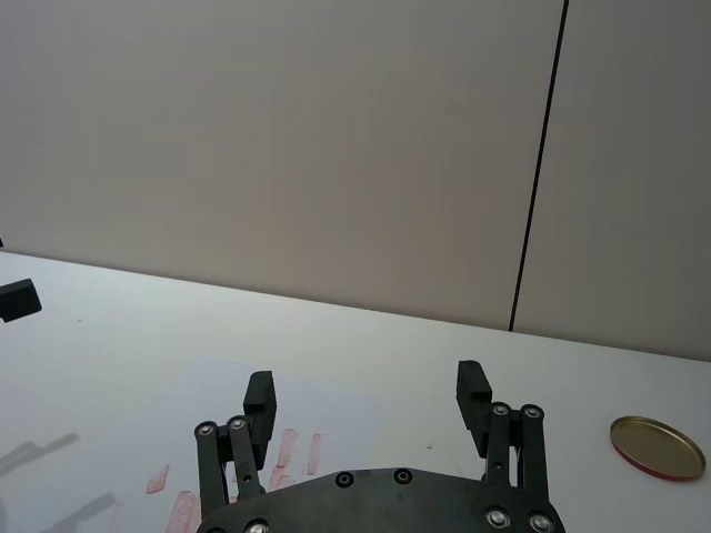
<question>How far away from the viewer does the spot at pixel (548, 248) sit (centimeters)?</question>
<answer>48.8 cm.</answer>
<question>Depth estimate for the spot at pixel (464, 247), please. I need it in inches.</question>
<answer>20.2 in.</answer>
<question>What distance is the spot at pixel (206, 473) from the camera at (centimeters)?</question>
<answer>12.2 cm.</answer>
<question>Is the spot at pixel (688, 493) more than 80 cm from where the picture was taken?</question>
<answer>Nope.</answer>
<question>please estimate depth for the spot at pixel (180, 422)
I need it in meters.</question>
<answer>0.385 m.</answer>
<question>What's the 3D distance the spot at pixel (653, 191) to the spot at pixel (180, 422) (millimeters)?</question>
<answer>506 mm.</answer>
